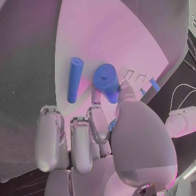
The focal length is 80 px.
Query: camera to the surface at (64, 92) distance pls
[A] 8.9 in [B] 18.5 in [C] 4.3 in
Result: [C]
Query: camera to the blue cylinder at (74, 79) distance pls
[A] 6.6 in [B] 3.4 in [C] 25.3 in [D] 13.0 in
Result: [B]
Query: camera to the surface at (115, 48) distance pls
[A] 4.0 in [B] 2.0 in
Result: [A]
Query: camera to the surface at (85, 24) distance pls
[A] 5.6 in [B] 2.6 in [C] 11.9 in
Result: [B]
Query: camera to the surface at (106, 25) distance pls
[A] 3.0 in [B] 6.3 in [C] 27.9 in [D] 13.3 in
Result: [A]
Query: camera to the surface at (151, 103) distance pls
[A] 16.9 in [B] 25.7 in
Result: [B]
